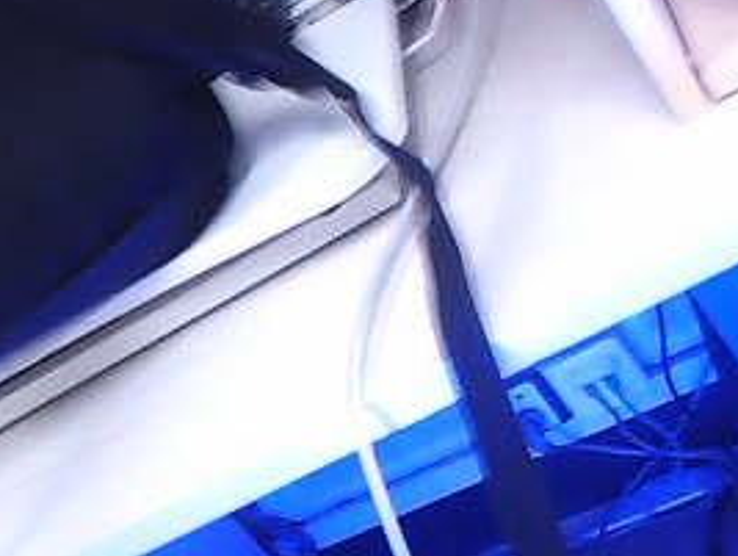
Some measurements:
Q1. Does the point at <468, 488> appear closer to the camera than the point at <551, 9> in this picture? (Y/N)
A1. N

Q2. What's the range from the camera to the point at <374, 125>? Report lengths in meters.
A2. 0.758 meters

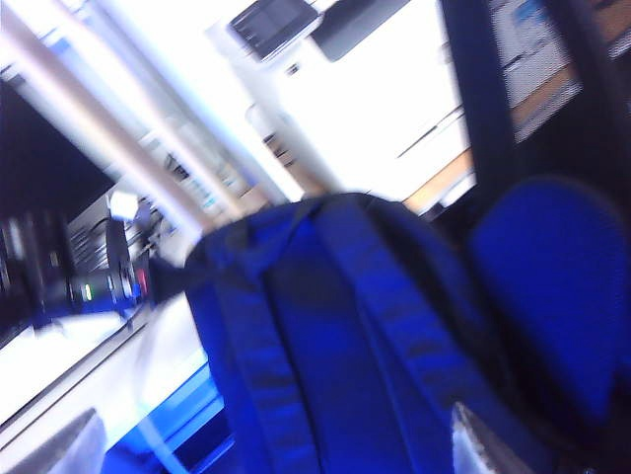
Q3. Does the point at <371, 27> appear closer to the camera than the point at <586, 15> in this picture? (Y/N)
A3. N

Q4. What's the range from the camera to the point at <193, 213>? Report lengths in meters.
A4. 0.673 meters

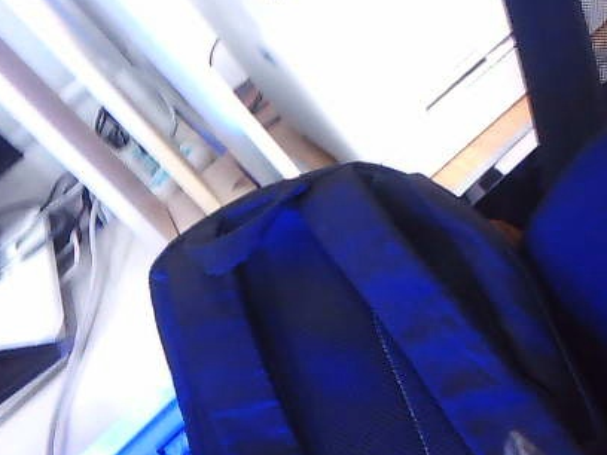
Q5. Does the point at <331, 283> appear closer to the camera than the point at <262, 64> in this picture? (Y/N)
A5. Y

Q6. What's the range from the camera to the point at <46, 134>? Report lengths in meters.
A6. 0.603 meters

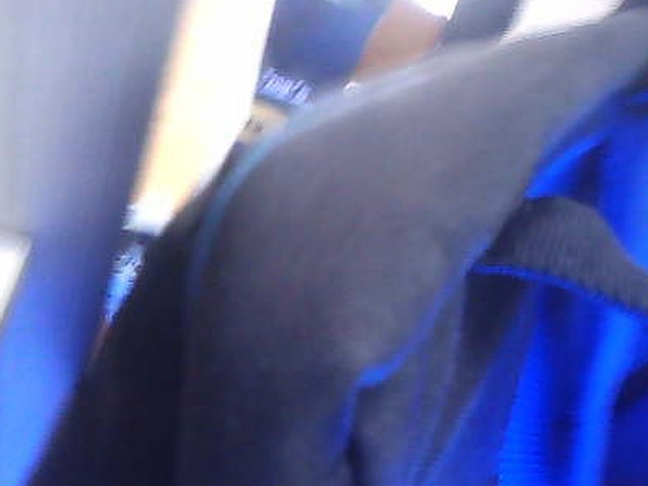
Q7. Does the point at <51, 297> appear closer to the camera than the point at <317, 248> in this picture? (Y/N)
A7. N

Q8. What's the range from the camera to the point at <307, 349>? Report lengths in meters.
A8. 0.105 meters

